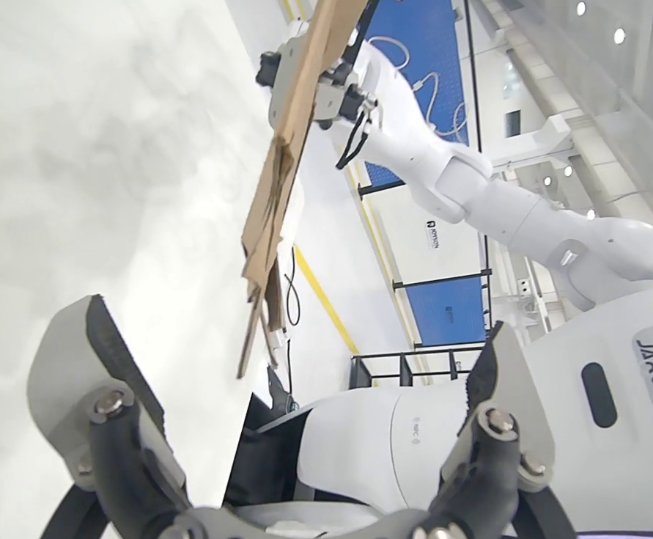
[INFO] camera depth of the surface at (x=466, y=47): 274.9cm
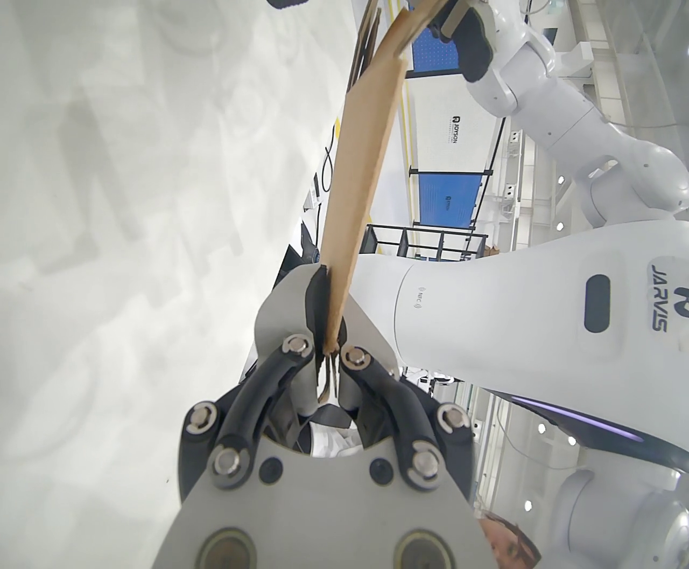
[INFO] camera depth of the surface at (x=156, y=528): 24.5cm
